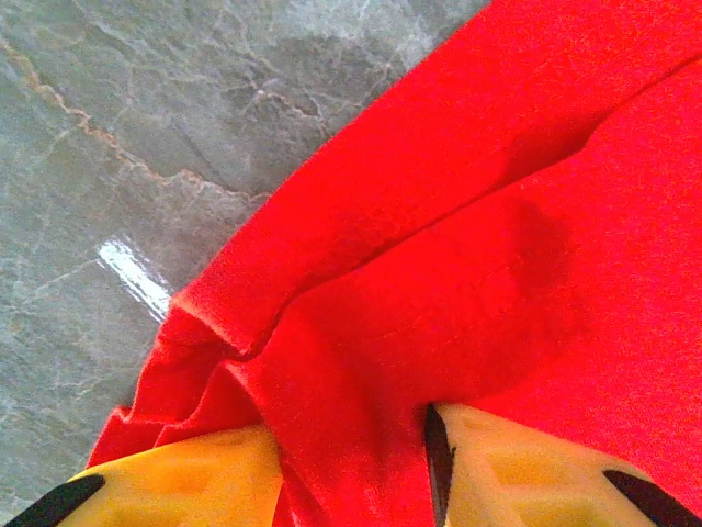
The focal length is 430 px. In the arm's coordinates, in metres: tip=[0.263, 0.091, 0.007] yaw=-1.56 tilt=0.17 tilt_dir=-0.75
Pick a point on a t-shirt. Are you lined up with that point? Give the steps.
T-shirt: at (462, 251)
Going straight down, the gripper lands at: (351, 424)
Gap right in the picture ≈ 0.019 m
Gap up in the picture ≈ 0.040 m
Picture right, in the arm's axes = (cos(yaw), sin(yaw)) = (cos(-1.56), sin(-1.56)) = (0.011, -1.000)
Picture up, in the arm's axes = (-sin(yaw), cos(yaw)) = (1.000, 0.011)
Move = gap right × picture right + gap up × picture up = 0.019 × (0.011, -1.000) + 0.040 × (1.000, 0.011) = (0.040, -0.019) m
Goal = tip + move = (0.263, 0.091) + (0.040, -0.019) = (0.303, 0.072) m
Length of the move = √(0.040² + (-0.019)²) = 0.044 m
Lined up (within 0.02 m)? 0.044 ≥ 0.02, so no
